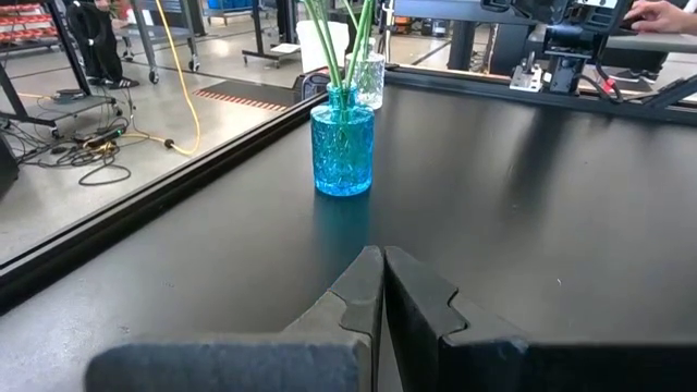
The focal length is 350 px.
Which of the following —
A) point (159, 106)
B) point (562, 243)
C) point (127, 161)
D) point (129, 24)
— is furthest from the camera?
point (129, 24)

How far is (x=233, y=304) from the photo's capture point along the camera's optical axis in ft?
0.828

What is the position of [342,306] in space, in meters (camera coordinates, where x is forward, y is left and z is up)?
(0.066, 0.002, -0.020)

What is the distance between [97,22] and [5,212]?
1.680 metres

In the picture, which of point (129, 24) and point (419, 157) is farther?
point (129, 24)

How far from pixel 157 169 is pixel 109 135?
2.499 ft

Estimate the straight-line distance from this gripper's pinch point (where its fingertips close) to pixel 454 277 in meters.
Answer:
0.186

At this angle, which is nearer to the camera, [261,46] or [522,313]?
[522,313]

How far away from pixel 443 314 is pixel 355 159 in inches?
11.33

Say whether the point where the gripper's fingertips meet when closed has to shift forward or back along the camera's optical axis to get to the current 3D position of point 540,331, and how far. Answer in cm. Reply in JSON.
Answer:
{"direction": "forward", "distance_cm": 12.5}

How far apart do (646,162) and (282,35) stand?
4.901 m

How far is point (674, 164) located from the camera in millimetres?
436

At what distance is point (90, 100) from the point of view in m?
2.895

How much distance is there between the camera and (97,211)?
1.026 feet

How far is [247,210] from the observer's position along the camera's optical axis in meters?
0.348

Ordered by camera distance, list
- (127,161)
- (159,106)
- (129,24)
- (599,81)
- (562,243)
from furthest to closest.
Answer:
(129,24) > (159,106) > (127,161) > (599,81) > (562,243)

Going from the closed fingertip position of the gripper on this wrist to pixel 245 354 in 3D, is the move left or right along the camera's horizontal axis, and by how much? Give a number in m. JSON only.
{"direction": "left", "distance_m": 0.020}

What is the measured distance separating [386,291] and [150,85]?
169.27 inches

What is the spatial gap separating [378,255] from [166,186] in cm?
32.4

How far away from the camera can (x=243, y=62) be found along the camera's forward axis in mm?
4451

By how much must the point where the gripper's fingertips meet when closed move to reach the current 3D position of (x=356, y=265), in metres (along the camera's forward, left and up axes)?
(-0.020, 0.009, 0.002)

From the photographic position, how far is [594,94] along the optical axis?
61.3cm

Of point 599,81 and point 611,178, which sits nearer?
point 611,178

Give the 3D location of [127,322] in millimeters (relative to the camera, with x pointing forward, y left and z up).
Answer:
(238, 153, -84)

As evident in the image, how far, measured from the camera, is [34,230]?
167.7cm

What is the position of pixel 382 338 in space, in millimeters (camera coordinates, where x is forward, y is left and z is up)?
(229, -20, -91)

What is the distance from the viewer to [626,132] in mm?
521
